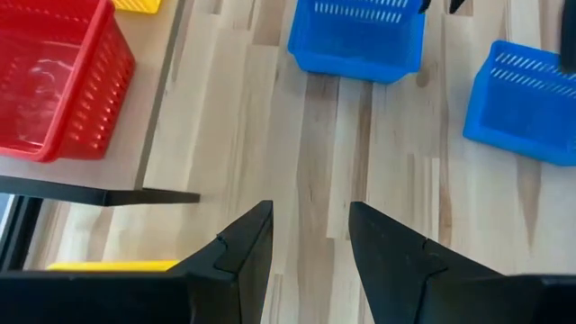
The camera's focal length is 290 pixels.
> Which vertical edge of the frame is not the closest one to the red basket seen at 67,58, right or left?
right
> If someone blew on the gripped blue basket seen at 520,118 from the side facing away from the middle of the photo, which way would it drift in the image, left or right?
left
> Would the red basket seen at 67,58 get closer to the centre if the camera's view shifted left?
yes
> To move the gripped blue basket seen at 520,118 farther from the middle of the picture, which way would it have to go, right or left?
right
